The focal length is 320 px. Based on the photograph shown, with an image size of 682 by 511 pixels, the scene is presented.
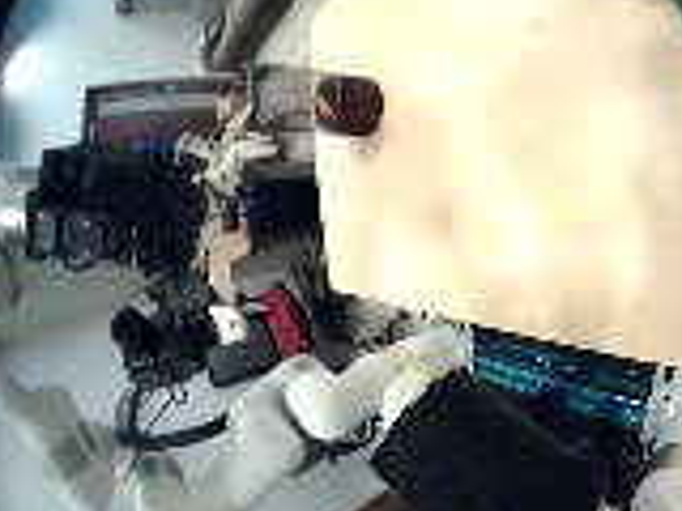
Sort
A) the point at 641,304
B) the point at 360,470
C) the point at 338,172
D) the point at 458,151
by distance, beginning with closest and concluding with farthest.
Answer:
the point at 641,304 → the point at 458,151 → the point at 338,172 → the point at 360,470

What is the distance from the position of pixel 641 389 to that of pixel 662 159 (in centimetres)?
30.2

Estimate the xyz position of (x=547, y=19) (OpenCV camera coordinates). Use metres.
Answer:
(0.229, -0.307, 0.291)

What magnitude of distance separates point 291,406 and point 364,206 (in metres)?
0.42

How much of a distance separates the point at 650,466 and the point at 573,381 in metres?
0.21

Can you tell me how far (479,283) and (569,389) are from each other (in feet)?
0.74

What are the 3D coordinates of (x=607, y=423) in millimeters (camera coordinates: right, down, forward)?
(378, 253, 324)

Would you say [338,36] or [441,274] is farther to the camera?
[338,36]

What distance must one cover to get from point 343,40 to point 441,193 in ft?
1.55

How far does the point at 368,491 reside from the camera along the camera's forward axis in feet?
4.89

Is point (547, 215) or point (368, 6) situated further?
point (368, 6)

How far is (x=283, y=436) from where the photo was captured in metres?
0.43

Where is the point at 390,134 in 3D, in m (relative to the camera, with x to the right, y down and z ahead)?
(0.083, -0.230, 0.590)

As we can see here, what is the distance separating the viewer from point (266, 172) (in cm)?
149.0

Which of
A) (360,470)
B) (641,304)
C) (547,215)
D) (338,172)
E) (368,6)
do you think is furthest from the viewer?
(360,470)

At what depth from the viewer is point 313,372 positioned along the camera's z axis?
486mm

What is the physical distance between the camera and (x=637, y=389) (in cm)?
27.9

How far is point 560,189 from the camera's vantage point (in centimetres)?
32.2

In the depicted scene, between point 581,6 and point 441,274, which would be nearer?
point 581,6

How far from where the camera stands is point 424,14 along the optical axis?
0.47 m

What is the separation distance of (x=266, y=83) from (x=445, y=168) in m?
0.32

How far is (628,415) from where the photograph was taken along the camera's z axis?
0.29m

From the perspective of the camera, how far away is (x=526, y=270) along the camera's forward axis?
0.38 meters
